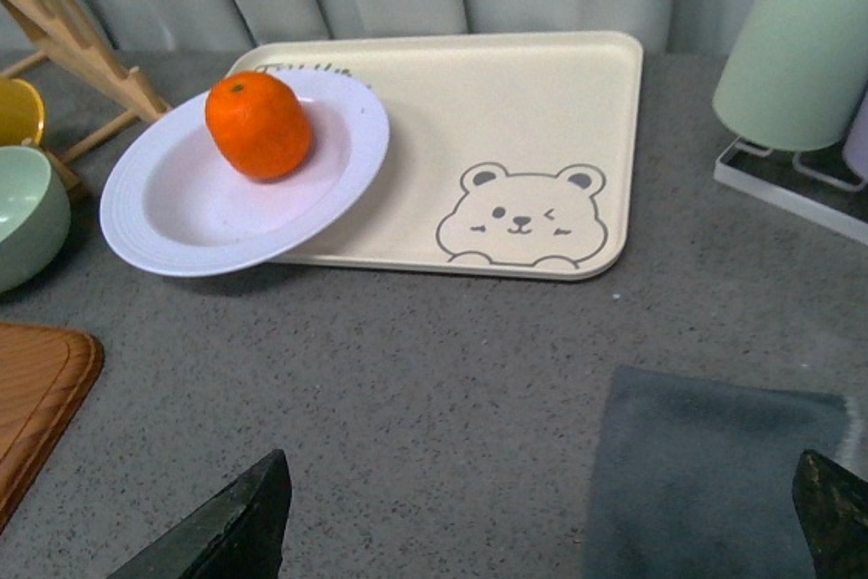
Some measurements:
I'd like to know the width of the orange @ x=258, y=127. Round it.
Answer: Approximately 0.07 m.
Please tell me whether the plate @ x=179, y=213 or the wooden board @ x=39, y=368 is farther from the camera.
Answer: The plate is the farther one.
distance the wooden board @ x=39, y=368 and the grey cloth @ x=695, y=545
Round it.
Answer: About 0.42 m apart.
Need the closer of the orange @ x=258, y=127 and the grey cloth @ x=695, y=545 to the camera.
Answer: Should be the grey cloth.
